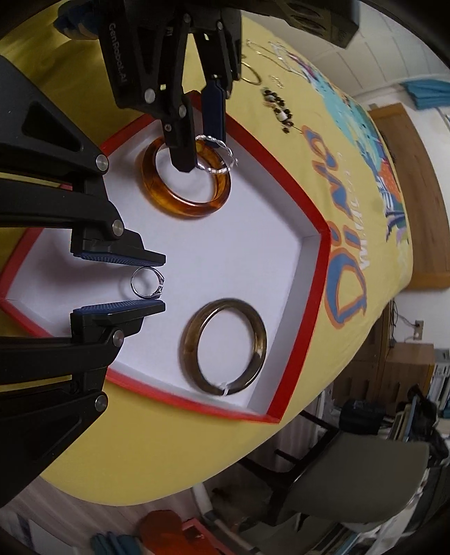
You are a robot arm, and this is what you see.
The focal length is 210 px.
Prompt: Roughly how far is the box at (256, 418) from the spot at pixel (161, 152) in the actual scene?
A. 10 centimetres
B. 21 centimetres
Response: B.

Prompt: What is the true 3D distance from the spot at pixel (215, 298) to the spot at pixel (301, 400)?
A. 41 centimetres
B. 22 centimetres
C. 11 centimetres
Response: B.

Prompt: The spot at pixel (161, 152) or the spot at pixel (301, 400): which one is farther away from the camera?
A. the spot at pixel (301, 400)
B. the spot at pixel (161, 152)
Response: A.

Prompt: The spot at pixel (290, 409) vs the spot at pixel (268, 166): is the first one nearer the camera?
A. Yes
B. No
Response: B.

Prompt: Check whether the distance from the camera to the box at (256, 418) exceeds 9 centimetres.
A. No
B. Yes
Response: B.

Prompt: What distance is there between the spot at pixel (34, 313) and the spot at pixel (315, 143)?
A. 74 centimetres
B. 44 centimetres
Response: B.

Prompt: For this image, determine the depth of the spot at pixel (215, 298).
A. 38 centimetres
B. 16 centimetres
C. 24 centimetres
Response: B.

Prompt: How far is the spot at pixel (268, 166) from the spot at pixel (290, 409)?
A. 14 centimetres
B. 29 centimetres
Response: B.

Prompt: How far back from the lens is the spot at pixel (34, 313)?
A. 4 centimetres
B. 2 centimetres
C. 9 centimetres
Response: C.

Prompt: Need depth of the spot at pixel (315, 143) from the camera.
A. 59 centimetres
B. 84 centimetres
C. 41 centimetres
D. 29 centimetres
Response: D.

